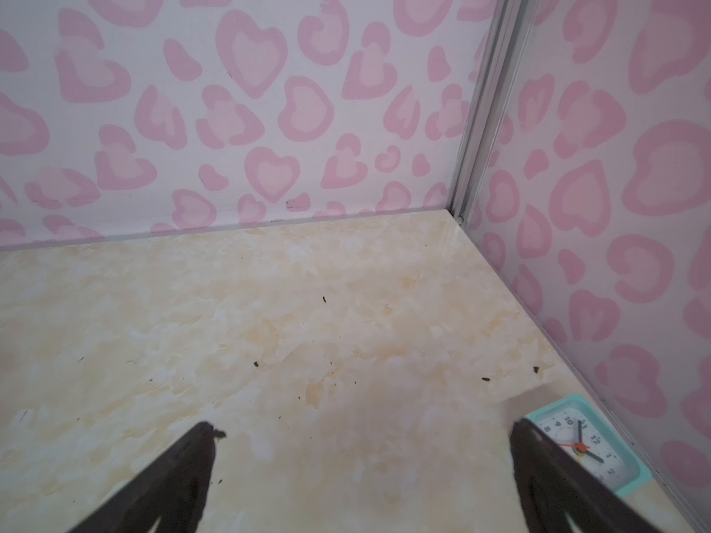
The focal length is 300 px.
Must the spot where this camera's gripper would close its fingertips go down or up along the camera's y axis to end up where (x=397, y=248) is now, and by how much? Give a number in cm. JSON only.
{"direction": "up", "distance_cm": 7.2}

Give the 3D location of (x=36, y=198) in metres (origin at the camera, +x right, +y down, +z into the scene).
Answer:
(-0.393, -0.079, 0.376)

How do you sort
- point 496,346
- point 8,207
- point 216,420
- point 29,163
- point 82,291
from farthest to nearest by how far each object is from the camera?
point 8,207 > point 29,163 > point 82,291 > point 496,346 > point 216,420

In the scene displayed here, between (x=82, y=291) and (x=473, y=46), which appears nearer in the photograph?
(x=82, y=291)

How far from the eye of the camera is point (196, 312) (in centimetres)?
31.4

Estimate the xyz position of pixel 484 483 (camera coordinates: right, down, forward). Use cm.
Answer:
(9.3, 14.7, 21.4)

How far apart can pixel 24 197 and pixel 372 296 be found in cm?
43.8

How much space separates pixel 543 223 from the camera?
0.368 m

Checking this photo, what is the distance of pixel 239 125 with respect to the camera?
0.376 metres

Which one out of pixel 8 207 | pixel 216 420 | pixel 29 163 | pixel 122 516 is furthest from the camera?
pixel 8 207

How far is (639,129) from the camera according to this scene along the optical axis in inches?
10.23

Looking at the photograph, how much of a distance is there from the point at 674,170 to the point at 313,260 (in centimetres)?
35.1

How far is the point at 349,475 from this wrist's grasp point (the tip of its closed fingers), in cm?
15.1

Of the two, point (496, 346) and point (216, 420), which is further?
point (496, 346)

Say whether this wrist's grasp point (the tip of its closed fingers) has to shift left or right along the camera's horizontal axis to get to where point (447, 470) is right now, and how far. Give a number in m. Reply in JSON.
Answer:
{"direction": "right", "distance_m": 0.067}

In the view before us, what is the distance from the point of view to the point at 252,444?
227 millimetres

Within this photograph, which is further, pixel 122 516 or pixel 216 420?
pixel 216 420

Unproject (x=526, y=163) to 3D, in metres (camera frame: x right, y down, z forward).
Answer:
(0.222, -0.125, 0.381)

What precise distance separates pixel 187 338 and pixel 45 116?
28.1cm

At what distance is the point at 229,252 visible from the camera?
0.382 meters

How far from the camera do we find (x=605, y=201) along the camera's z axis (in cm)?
29.4

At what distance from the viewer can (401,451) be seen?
0.228 m

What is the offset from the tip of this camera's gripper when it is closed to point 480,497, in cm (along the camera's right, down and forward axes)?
(8.7, 10.2, 11.3)

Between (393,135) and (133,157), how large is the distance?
33.4cm

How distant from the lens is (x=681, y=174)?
23.5cm

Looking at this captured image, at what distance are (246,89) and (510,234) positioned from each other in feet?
1.275

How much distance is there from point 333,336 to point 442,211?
27.9 centimetres
